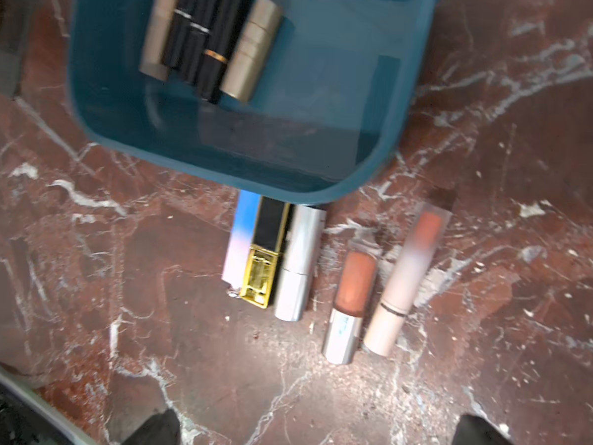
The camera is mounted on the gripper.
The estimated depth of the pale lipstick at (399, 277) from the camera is 19.8 cm.
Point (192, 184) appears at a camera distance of 29.1 cm.
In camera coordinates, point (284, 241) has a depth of 23.2 cm.
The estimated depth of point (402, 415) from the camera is 21.4 cm.
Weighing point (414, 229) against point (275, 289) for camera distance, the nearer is point (414, 229).
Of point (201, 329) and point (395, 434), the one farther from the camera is point (201, 329).
